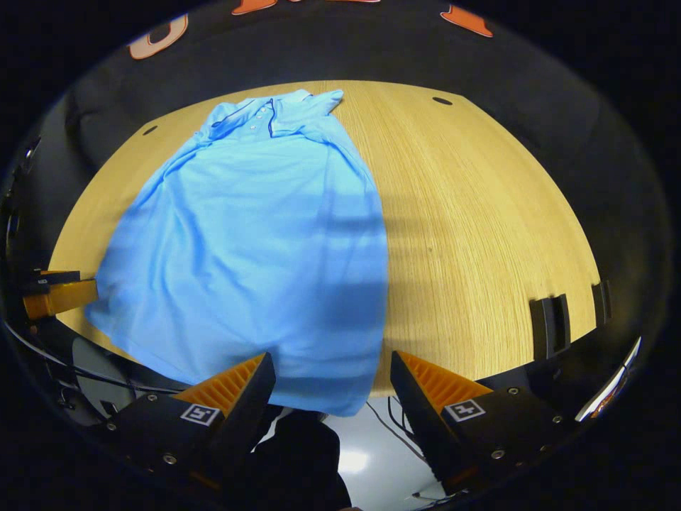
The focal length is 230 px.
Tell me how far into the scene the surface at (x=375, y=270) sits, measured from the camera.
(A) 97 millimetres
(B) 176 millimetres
B
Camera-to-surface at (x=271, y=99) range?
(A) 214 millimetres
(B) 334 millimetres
B
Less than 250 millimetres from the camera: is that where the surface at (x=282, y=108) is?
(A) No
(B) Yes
A
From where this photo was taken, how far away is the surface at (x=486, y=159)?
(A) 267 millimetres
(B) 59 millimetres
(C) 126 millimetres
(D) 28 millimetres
A
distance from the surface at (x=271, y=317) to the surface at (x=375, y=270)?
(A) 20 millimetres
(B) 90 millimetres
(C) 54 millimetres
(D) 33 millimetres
B
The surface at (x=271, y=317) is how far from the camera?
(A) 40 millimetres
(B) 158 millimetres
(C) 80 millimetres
B
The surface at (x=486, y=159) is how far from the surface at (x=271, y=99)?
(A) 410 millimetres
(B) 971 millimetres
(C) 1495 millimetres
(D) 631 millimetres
A
